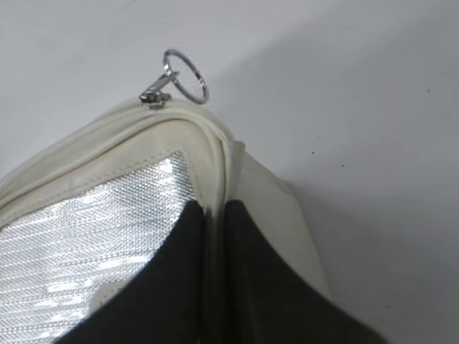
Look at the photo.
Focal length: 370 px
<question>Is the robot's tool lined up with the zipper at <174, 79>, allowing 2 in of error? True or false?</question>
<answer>True</answer>
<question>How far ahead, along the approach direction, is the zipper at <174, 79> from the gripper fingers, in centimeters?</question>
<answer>Close to 20.2 cm.</answer>
